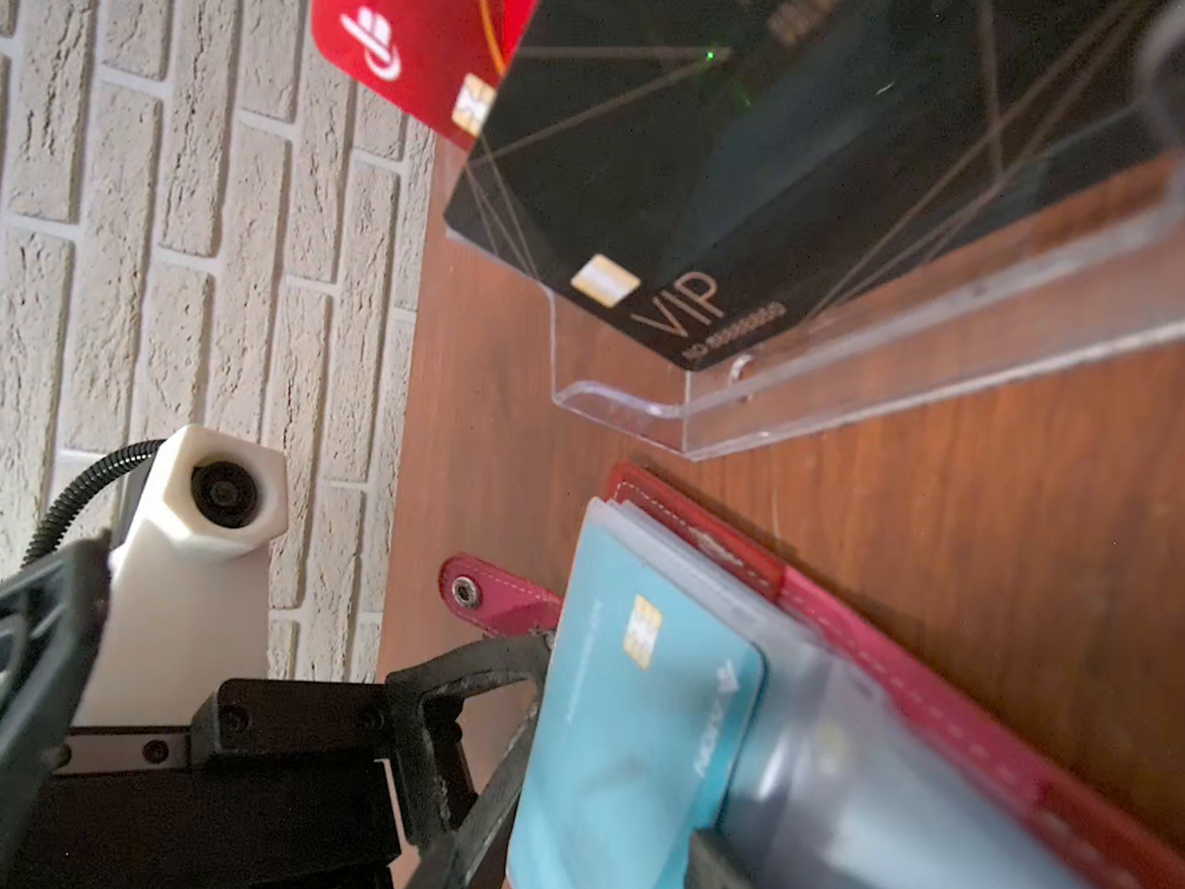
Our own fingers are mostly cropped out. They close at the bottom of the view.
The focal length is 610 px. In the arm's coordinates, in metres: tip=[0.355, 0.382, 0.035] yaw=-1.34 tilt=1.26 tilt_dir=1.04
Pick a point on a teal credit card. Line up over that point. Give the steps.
Teal credit card: pixel (637, 742)
Where the gripper would land: (647, 858)
Offset right in the picture ~ -0.002 m
Offset up in the picture ~ 0.017 m
Picture right, in the arm's axes = (cos(yaw), sin(yaw)) = (cos(-1.34), sin(-1.34)) = (0.229, -0.973)
Picture up, in the arm's axes = (-sin(yaw), cos(yaw)) = (0.973, 0.229)
Move = offset right * picture right + offset up * picture up = -0.002 * (0.229, -0.973) + 0.017 * (0.973, 0.229) = (0.016, 0.006) m
New position = tip + move = (0.355, 0.382) + (0.016, 0.006) = (0.371, 0.388) m
Length of the move = sqrt(0.016**2 + 0.006**2) = 0.017 m
Lined up to begin with (within 0.02 m)? 0.017 < 0.02, so yes
